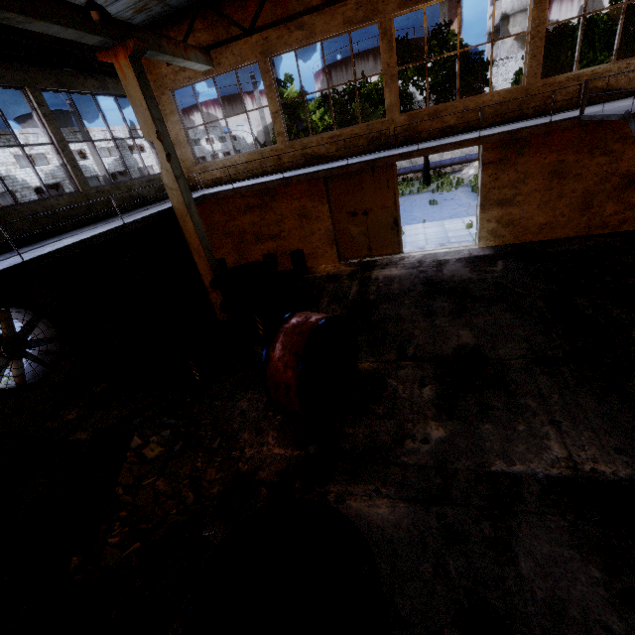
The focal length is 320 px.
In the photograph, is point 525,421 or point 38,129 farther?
point 38,129

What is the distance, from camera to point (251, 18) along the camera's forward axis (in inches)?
406

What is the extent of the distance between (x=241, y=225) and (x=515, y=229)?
36.1 ft

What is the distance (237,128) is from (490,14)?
45.0 metres

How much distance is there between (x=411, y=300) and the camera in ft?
32.4

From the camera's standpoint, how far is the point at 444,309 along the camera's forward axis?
9.05 metres

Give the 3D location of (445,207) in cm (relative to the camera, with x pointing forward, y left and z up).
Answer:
(1986, -804, 686)

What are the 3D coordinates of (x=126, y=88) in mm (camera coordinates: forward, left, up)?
(8078, 4859, 5819)

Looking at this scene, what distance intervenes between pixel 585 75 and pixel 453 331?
342 inches

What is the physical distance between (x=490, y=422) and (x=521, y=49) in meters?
44.7

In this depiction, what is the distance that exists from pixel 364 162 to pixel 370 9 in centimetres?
464

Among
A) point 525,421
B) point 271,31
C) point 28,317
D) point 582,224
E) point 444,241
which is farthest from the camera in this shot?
point 444,241

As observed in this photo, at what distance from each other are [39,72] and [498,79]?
32.0 m

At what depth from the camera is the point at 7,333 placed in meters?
7.66

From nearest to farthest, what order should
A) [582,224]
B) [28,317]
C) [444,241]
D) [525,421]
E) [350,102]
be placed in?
[525,421], [28,317], [582,224], [444,241], [350,102]

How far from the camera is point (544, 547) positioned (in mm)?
3912

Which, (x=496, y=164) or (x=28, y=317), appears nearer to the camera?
(x=28, y=317)

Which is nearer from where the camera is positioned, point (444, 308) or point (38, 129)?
point (444, 308)

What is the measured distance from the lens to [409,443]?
555cm

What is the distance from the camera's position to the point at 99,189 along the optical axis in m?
10.1

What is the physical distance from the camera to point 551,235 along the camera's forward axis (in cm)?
1159

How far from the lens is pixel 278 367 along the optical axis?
18.2 ft

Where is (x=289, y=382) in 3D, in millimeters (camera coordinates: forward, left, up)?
(5418, 483, -1109)
